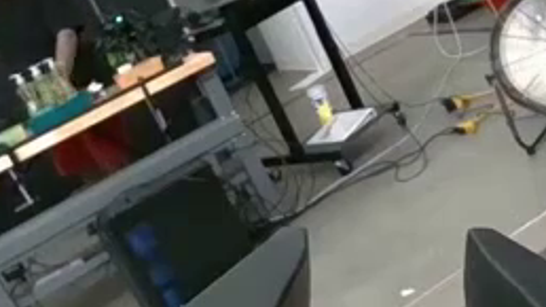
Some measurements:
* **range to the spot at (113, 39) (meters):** 3.14
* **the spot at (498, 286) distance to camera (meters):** 0.09
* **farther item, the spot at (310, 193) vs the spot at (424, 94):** spot at (424, 94)
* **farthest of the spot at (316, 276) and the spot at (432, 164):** spot at (432, 164)
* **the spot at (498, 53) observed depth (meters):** 2.82
